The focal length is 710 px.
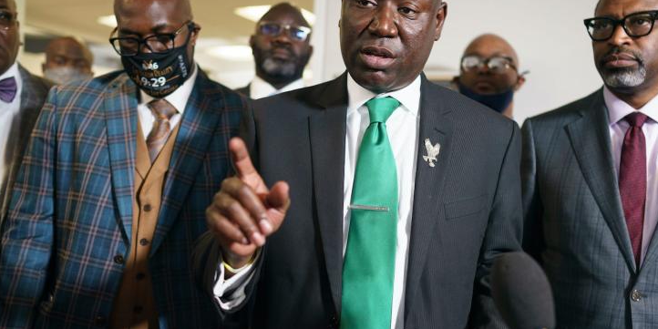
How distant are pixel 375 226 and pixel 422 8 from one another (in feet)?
1.57

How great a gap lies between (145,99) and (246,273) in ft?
3.07

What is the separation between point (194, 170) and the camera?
196 centimetres

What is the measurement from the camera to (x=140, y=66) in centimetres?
202

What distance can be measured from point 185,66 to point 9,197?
0.65 metres

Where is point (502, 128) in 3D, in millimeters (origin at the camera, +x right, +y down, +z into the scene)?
(398, -81, 1598)

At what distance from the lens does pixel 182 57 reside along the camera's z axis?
2.08m

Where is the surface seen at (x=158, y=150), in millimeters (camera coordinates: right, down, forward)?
(-482, -39, 2027)

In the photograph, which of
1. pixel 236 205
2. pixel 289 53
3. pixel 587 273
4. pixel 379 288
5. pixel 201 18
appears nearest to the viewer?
pixel 236 205

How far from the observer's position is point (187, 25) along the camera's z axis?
2.13m

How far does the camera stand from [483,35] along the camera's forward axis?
12.1 feet

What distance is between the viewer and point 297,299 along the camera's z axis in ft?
4.77

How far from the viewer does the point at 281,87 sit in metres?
3.57

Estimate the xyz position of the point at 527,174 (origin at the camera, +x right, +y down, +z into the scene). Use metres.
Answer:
(0.58, 0.03, 2.02)

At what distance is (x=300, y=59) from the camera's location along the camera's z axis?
359 centimetres

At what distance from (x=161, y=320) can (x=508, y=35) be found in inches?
109

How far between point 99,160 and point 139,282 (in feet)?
1.14

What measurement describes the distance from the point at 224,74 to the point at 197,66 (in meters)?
8.86

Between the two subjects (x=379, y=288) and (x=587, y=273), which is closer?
(x=379, y=288)

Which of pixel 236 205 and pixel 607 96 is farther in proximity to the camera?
pixel 607 96

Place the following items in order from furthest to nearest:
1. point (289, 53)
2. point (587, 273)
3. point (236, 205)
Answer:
point (289, 53)
point (587, 273)
point (236, 205)

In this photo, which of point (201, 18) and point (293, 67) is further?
point (201, 18)

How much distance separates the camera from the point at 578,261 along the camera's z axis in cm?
188
